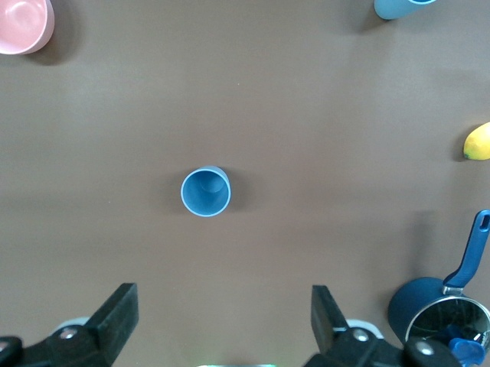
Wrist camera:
Q: Distance of the bright sky-blue plastic cup at (207, 189) from the lens in meters? A rough figure will do. Just the number.
A: 0.57
Q: For alignment with the bright sky-blue plastic cup at (207, 189), what lateral step should the arm take in meters? A rough figure will do.
A: 0.06 to the left
